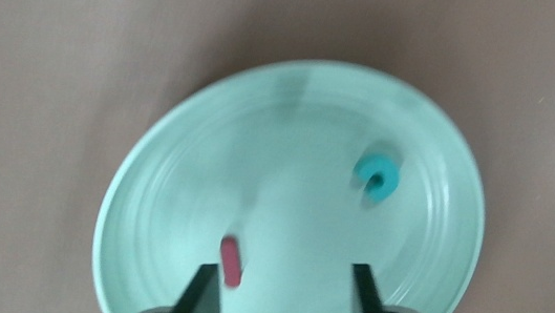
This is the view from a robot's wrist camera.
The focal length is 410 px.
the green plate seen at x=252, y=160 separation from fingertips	2.5 in
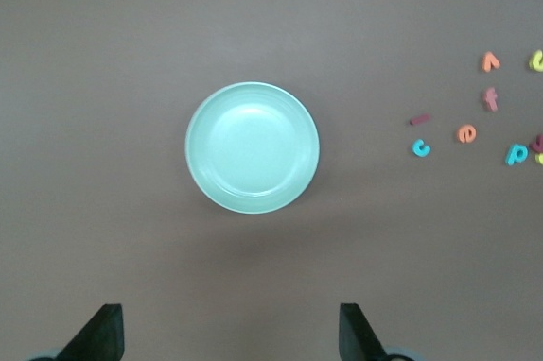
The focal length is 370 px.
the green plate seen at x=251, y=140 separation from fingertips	16.3 in
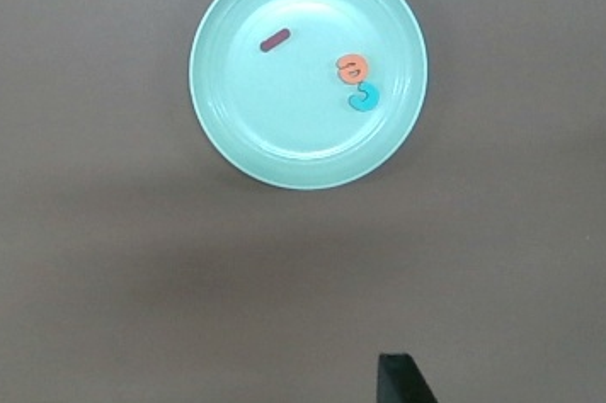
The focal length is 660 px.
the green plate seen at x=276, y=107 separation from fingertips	16.5 in
